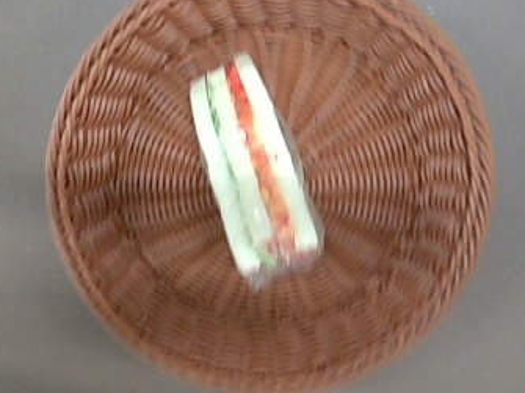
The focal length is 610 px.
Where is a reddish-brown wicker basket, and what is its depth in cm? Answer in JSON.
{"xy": [116, 248], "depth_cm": 44.5}
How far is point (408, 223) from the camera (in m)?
0.443
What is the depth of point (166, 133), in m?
0.434
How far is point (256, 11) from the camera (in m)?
0.397
